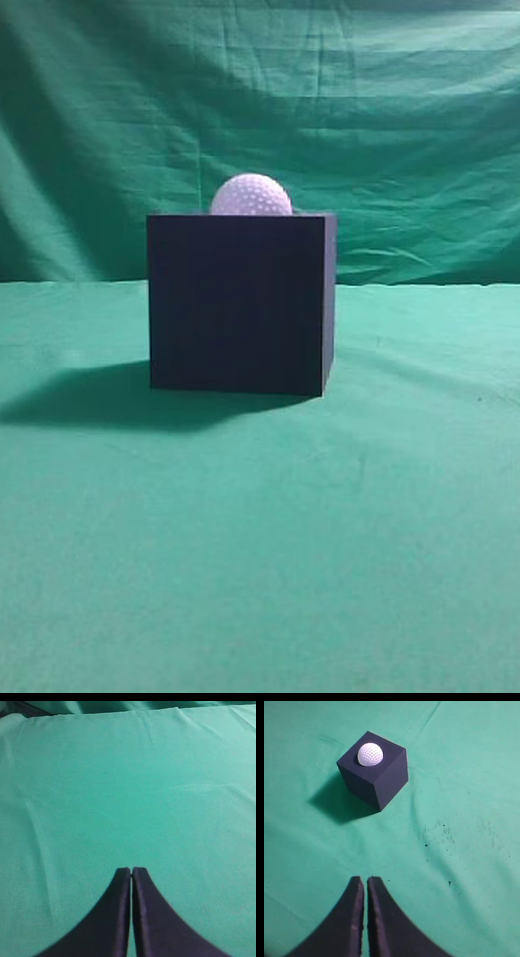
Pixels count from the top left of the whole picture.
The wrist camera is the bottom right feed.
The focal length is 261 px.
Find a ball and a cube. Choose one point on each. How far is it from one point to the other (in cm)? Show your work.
Ball: pixel (369, 754), depth: about 39.1 cm
Cube: pixel (377, 778), depth: about 38.2 cm
Gap in the image plane: about 3.9 cm
Depth gap = 39.1 - 38.2 = 0.9 cm
Straight-line distance = sqrt(gap in the image plane^2 + depth gap^2) = sqrt(3.9^2 + 0.9^2) = 4.0 cm
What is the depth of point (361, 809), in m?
0.467
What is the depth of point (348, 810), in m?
0.472
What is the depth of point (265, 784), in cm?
54.3
